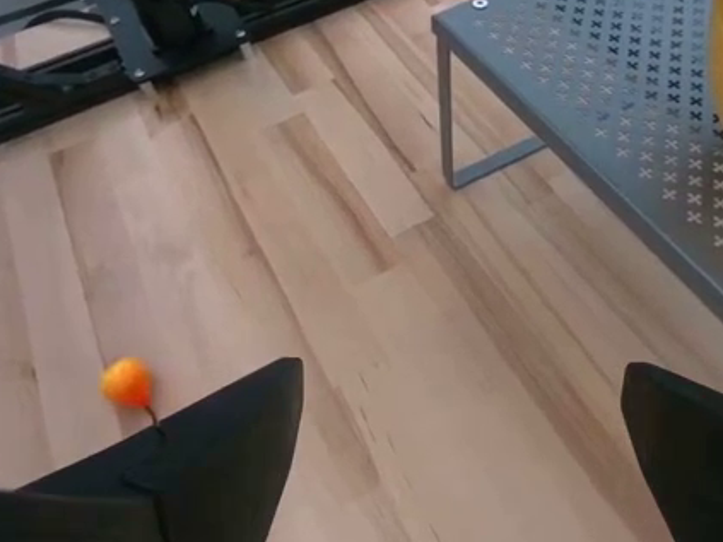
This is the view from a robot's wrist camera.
Determine the distance from the spot at <96, 228> to the spot at <364, 129>. I need it in cm. Reply in plain English.
The distance is about 25 cm.
The spot at <540, 209> and the spot at <595, 17>: which one is nearer to the camera? Reply in plain English.
That's the spot at <595, 17>.
If you measured straight from the spot at <595, 17> to the spot at <523, 202> with a ruler, what would you get (cm)? Reply in plain English.
Roughly 16 cm.
What's the distance between the spot at <445, 474> and the spot at <540, 209> (cm)? Reply in plain English.
I'd say 22 cm.
Of the spot at <364, 129> and the spot at <523, 202>, which sits deeper in the scene? Reply in plain English.
It's the spot at <364, 129>.
How much farther away does the spot at <96, 228> sit than the spot at <385, 424> (cm)? Reply in plain English.
14 cm farther.
does the camera sit more than 70 cm from the spot at <445, 474>
no
